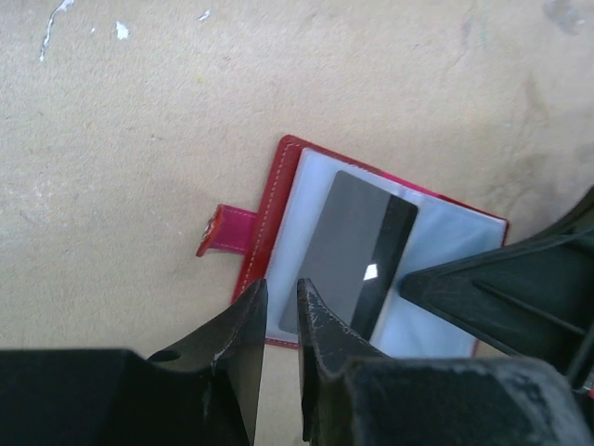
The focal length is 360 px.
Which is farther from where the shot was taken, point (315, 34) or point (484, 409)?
point (315, 34)

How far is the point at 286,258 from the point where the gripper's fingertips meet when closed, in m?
0.03

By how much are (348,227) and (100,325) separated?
126 mm

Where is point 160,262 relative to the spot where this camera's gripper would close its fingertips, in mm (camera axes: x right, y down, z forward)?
(-58, -8, 19)

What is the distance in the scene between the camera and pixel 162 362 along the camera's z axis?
0.221ft

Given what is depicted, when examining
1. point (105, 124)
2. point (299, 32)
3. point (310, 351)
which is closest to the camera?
point (310, 351)

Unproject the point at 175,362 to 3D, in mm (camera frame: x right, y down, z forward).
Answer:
(-24, 26, 67)

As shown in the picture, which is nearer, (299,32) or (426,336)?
(299,32)

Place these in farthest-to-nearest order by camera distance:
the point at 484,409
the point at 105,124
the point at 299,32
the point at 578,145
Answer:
the point at 578,145
the point at 299,32
the point at 105,124
the point at 484,409

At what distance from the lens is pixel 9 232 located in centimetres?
14.7

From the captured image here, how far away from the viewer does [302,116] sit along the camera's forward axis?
0.18 m

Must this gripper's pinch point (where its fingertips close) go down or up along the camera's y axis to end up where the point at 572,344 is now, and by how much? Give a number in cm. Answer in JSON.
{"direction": "down", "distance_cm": 2.8}

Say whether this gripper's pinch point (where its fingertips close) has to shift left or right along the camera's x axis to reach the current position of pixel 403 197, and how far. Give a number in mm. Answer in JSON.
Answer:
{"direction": "right", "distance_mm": 64}

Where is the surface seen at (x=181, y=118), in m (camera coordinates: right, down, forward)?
(-0.055, -0.049, 0.165)

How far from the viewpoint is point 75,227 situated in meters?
0.15

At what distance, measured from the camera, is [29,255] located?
0.15 meters

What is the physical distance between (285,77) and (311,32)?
28mm

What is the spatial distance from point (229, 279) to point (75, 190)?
0.256 ft

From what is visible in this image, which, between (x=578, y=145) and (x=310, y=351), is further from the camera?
(x=578, y=145)

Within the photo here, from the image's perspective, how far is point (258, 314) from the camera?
11.7 centimetres

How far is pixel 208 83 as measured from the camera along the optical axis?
168 millimetres

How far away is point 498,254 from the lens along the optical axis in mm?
173

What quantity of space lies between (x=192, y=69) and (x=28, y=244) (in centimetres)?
10.4

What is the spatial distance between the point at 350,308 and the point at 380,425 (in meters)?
0.17

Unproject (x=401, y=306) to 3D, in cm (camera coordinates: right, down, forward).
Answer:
(5.6, 4.5, 20.4)

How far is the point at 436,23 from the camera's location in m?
0.21

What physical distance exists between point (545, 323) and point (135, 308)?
0.620 ft
